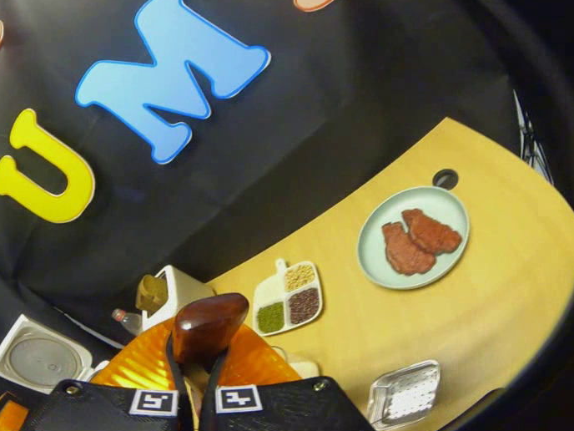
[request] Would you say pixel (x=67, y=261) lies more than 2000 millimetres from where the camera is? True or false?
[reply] False.
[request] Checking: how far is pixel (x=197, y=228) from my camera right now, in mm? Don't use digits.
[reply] Six hundred thirty-two millimetres.
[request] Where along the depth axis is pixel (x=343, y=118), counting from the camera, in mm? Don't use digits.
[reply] Five hundred fourteen millimetres.
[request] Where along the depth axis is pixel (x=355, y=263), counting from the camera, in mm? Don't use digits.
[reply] Five hundred ten millimetres.
